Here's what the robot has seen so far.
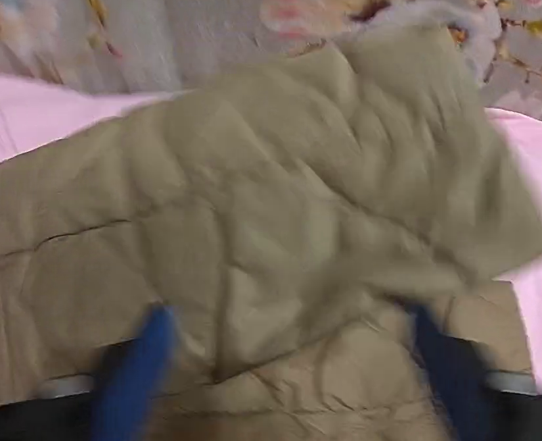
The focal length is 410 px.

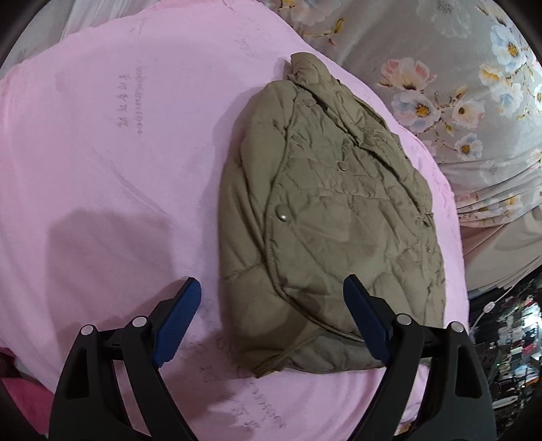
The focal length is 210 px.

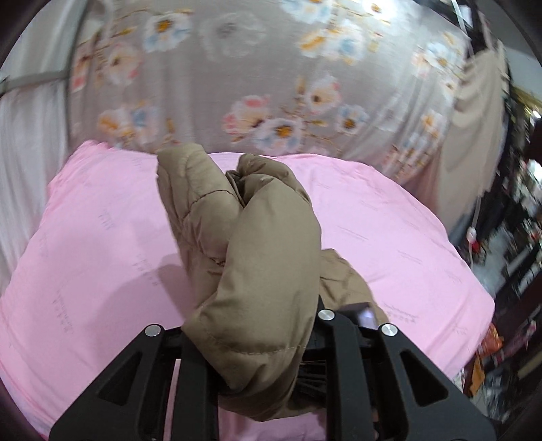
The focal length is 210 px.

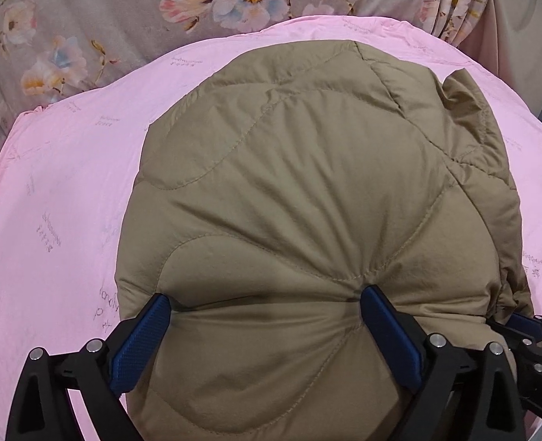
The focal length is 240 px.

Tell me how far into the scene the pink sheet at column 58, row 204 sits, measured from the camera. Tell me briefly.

It's roughly 10.5 inches from the lens.

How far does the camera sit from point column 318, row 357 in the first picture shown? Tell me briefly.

Maybe 11.3 inches.

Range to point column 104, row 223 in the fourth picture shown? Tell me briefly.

Looks like 9.0 inches.

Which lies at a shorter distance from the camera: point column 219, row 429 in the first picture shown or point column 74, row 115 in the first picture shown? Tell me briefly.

Point column 219, row 429 in the first picture shown, it seems.

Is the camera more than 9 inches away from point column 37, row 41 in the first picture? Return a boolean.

true

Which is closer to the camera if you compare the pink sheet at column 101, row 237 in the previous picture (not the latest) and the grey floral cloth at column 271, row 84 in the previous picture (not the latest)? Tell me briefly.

the pink sheet

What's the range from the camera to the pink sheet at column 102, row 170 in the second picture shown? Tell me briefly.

It's roughly 4.6 inches from the lens.

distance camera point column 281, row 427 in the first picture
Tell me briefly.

Close to 9.7 inches.

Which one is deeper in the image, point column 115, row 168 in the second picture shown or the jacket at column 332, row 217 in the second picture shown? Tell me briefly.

That would be the jacket at column 332, row 217 in the second picture shown.

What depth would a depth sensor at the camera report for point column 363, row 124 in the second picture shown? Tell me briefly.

The camera is 13.2 inches from point column 363, row 124 in the second picture shown.

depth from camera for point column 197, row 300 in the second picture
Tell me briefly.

Around 4.2 inches.

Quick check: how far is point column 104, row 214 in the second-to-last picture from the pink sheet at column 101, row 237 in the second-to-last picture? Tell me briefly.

Roughly 3.7 inches in a straight line.

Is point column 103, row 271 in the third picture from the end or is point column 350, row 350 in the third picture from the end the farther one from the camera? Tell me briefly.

Probably point column 350, row 350 in the third picture from the end.

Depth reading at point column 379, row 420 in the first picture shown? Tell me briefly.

Depth: 10.1 inches.

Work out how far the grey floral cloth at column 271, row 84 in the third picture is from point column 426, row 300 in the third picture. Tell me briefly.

~34.1 inches

